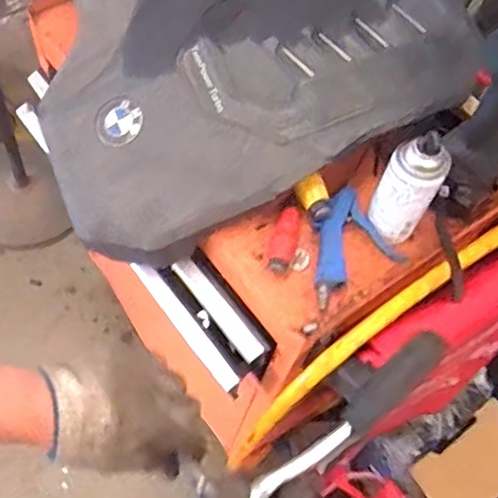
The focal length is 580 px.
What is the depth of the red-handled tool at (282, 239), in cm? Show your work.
Edge pixels: (294, 205), (275, 273)
Actual size parallel to the image plane ≈ 8.7 cm
Size in the image = √((294 − 275)² + (273 − 205)²) = 71 px
Depth = focal length × actual size / size in the image = 580 × 8.7 / 71 = 71.1 cm
